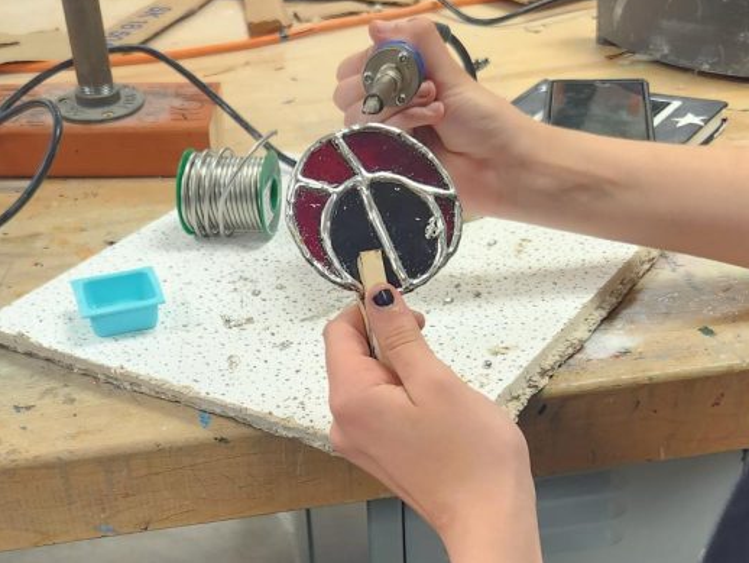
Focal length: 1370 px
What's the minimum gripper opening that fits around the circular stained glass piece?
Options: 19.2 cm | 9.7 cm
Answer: 9.7 cm
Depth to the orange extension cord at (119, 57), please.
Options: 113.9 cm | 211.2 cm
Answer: 113.9 cm
